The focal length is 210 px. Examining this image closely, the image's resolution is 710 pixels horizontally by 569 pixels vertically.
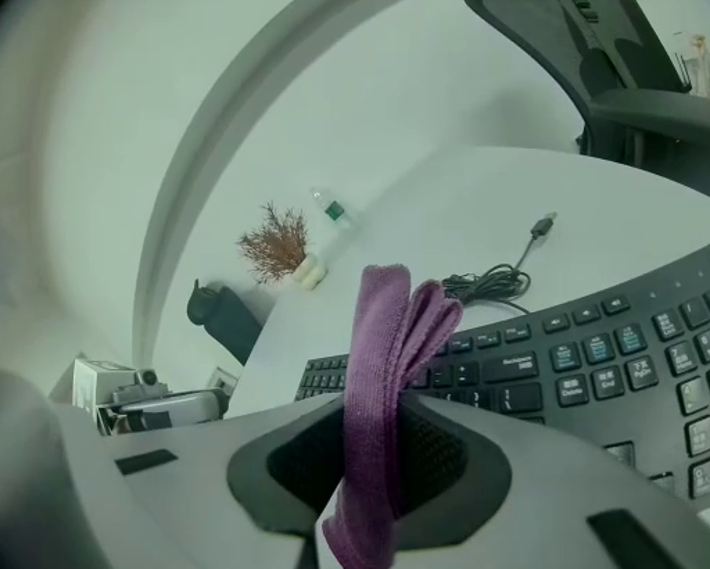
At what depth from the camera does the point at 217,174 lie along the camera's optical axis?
0.79m

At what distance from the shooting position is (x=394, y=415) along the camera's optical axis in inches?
3.36

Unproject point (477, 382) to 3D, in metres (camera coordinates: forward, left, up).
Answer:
(0.112, -0.078, -0.063)

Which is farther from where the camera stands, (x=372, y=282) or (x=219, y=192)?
(x=219, y=192)

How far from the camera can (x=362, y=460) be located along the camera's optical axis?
0.251ft

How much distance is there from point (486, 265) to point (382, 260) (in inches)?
8.78

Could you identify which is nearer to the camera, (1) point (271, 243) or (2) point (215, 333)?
(1) point (271, 243)

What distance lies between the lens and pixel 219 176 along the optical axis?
2.625 ft

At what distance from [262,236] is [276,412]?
53.8cm

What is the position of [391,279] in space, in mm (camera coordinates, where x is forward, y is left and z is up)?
(107, -19, 3)

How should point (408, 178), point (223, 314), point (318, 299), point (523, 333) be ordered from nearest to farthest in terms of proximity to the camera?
point (523, 333) → point (318, 299) → point (408, 178) → point (223, 314)

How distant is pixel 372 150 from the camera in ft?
2.39

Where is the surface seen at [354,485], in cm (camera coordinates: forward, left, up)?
(7.4, 0.2, -9.3)

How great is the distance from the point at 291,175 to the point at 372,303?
868mm

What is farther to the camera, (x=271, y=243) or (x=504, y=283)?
(x=271, y=243)

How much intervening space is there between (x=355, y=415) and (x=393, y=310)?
53 millimetres

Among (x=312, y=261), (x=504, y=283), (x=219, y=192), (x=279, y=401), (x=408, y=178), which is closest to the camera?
(x=504, y=283)

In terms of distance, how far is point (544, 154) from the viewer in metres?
0.22

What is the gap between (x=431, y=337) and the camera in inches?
4.00

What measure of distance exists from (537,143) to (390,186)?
68.5 cm

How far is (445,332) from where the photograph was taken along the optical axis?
0.340 feet

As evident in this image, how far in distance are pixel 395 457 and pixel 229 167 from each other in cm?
107.6

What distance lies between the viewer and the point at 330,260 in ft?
2.33
